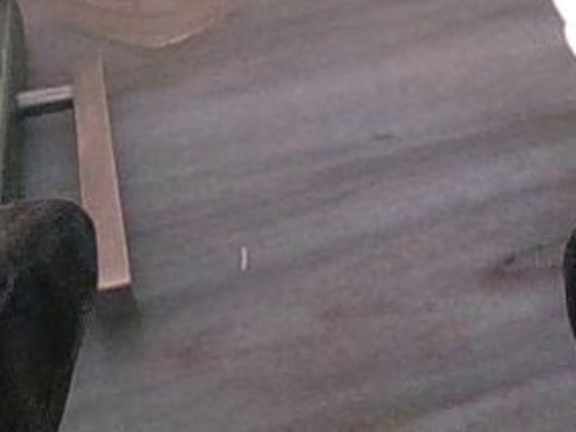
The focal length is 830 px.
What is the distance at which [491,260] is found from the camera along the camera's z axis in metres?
0.232

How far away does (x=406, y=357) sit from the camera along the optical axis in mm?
203

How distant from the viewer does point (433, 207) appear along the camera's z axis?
251 mm

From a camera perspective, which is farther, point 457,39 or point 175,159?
point 457,39

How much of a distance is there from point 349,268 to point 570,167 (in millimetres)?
89

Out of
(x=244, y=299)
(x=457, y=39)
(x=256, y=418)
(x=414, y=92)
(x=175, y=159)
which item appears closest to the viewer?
(x=256, y=418)

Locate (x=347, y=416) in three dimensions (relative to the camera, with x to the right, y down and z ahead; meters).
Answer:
(0.014, 0.046, 0.189)

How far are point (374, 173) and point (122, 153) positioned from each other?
0.283 ft

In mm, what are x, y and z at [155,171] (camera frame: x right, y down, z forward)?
(-44, -15, 272)

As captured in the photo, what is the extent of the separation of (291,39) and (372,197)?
12.0 centimetres

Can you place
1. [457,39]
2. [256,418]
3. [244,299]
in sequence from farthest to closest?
[457,39] → [244,299] → [256,418]

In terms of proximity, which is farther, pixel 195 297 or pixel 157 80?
pixel 157 80

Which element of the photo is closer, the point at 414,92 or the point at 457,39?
the point at 414,92

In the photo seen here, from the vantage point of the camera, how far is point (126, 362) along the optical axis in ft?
0.669

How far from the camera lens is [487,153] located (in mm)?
275

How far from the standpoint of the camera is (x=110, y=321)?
216 millimetres

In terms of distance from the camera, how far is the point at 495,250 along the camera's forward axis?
0.770 feet

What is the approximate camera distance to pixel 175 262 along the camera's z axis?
0.234m

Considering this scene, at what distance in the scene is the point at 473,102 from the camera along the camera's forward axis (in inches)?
11.93

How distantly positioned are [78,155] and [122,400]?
0.091 metres

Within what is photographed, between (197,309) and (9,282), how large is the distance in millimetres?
145

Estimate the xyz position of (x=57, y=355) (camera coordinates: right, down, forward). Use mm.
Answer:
(-25, 15, 88)

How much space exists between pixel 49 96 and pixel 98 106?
0.021m
